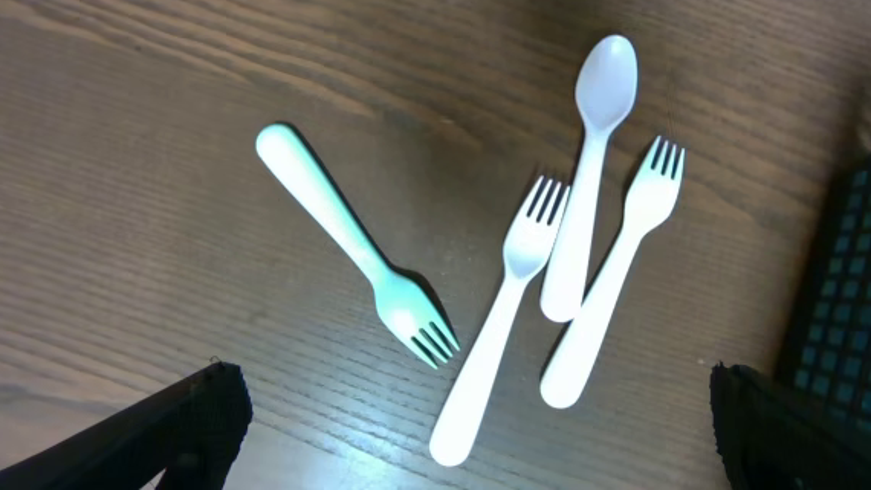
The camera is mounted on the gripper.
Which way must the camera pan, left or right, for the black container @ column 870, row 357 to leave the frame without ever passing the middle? Left
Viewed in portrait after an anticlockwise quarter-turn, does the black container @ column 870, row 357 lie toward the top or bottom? Top
